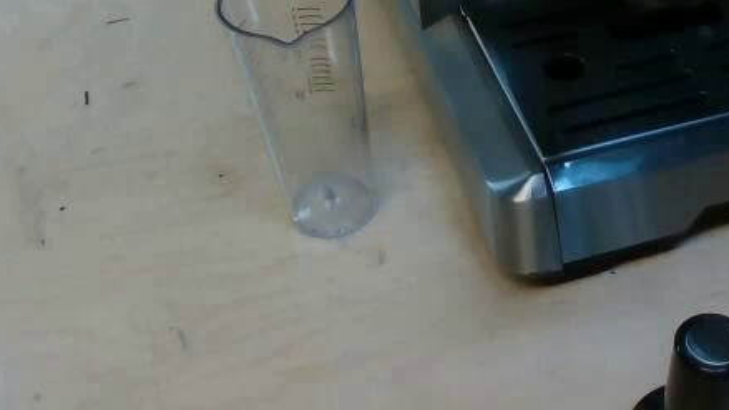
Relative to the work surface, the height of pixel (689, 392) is 5.0 centimetres.
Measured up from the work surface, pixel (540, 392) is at 0.0 centimetres.
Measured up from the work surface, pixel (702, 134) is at 5.3 centimetres.
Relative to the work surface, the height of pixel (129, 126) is 0.0 centimetres.
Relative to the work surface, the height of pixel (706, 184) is 3.6 centimetres.
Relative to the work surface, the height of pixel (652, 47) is 5.5 centimetres.
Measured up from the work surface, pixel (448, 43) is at 4.8 centimetres.
